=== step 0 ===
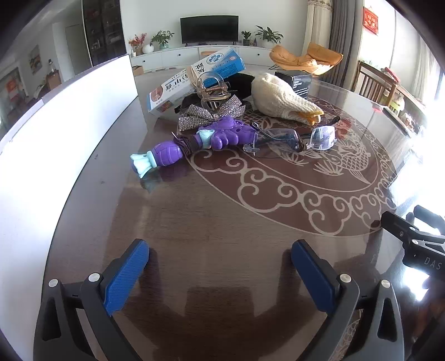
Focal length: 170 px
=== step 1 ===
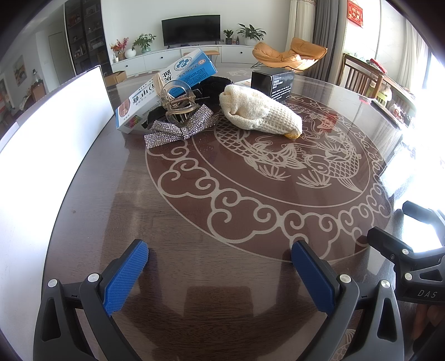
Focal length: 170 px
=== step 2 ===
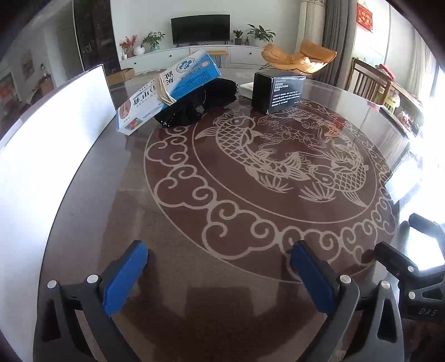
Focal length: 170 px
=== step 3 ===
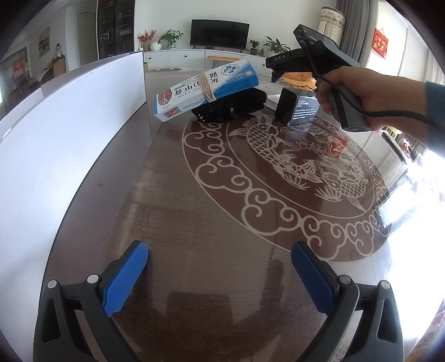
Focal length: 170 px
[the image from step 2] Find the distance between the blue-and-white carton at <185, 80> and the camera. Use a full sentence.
The blue-and-white carton at <185, 80> sits 14.8 centimetres from the camera.
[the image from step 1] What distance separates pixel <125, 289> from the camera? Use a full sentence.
The depth of pixel <125, 289> is 7.2 centimetres.
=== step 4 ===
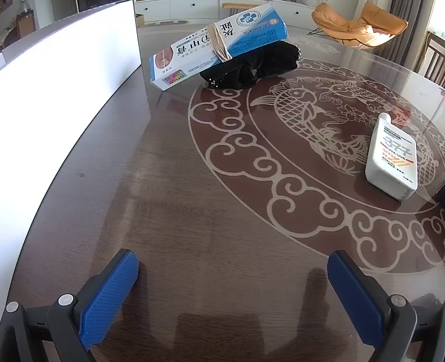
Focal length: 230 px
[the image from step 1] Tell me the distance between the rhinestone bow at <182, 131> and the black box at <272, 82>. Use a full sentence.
The rhinestone bow at <182, 131> and the black box at <272, 82> sit about 13.8 centimetres from each other.
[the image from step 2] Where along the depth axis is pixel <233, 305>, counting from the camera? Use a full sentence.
The z-distance from the camera to pixel <233, 305> is 9.0 centimetres.
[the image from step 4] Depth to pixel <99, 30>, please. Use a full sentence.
Pixel <99, 30> lies at roughly 16.2 centimetres from the camera.
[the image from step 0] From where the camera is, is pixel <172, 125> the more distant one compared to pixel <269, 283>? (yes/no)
Yes.
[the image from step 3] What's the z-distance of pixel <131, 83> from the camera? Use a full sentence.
The distance from the camera to pixel <131, 83> is 19.4 centimetres.
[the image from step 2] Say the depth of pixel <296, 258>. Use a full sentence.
Pixel <296, 258> is at a depth of 9.9 centimetres.
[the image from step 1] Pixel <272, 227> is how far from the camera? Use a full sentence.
The distance between the lens and pixel <272, 227> is 12.1 centimetres.
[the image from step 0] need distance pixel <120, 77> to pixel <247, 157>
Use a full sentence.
From pixel <120, 77> to pixel <247, 157> it is 24.6 centimetres.
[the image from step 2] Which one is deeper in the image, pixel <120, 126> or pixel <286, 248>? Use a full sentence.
Of the two, pixel <286, 248> and pixel <120, 126>, the farther is pixel <120, 126>.
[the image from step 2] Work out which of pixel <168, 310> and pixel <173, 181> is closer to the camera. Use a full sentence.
When pixel <168, 310> and pixel <173, 181> are compared by distance to the camera, the closer is pixel <168, 310>.
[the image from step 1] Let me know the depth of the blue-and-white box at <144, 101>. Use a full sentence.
The blue-and-white box at <144, 101> appears at a camera distance of 16.6 centimetres.
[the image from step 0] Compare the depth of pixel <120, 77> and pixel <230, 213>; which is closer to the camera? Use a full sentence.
Depth-wise, of pixel <120, 77> and pixel <230, 213>, the nearer is pixel <230, 213>.
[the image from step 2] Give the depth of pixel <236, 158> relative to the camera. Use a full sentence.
Pixel <236, 158> appears at a camera distance of 16.4 centimetres.
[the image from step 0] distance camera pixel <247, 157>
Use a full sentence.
Relative to the camera, pixel <247, 157> sits at a depth of 16.4 centimetres.
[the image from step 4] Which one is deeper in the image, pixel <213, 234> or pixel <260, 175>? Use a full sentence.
Checking pixel <260, 175> against pixel <213, 234>, the farther from the camera turns out to be pixel <260, 175>.
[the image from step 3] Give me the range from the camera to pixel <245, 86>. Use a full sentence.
Seen from the camera, pixel <245, 86> lies at a depth of 18.1 centimetres.
